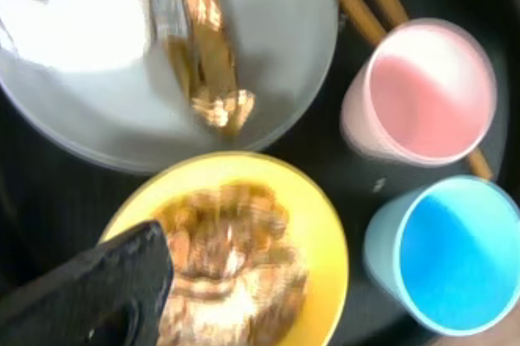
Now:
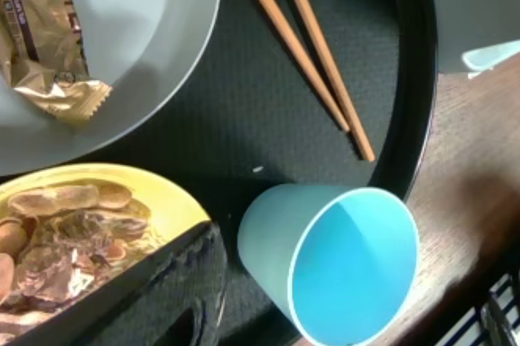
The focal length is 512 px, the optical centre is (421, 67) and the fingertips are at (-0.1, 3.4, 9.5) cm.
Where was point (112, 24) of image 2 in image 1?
[257, 62]
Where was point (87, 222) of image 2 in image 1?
[239, 212]
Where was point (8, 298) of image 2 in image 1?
[186, 266]
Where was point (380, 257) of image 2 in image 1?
[486, 243]
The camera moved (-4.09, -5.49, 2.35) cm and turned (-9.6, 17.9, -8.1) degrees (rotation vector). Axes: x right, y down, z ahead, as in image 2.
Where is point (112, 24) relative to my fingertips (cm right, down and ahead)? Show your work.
Match in image 1: (257, 62)
Lens distortion: small
With the camera's turn undone = (257, 62) rotated by (9.6, -17.9, 8.1) degrees = (57, -74)
Shift in y = -74 - 24 = -98 px
Pixels from centre = -74 - 67 = -141 px
Depth = (focal length × move down - pixels from centre × move ahead) / shift = (512 × (-5.49) - (-141) × 2.35) / (-98) = (-2810.88 - (-331.35)) / (-98) = -2479.53 / (-98) = 25.3 cm
Right of the camera ≈ -15.4 cm
Down from the camera ≈ -2.2 cm
From the fingertips = (right, down, depth) - fingertips = (-15.4, -2.2, 25.3) - (-0.1, 3.4, 9.5) = (-15.3, -5.6, 15.8) cm
Between the fingers? no
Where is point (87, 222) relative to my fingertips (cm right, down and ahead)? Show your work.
Match in image 1: (239, 212)
Lens distortion: small
With the camera's turn undone = (239, 212) rotated by (9.6, -17.9, 8.1) degrees = (22, 97)
Shift in y = 97 - 222 = -125 px
Pixels from centre = 97 - 67 = 30 px
Depth = (focal length × move down - pixels from centre × move ahead) / shift = (512 × (-5.49) - 30 × 2.35) / (-125) = (-2810.88 - 70.5) / (-125) = -2881.38 / (-125) = 23.1 cm
Right of the camera ≈ -15.3 cm
Down from the camera ≈ 7.0 cm
From the fingertips = (right, down, depth) - fingertips = (-15.3, 7.0, 23.1) - (-0.1, 3.4, 9.5) = (-15.2, 3.6, 13.6) cm
Between the fingers? no
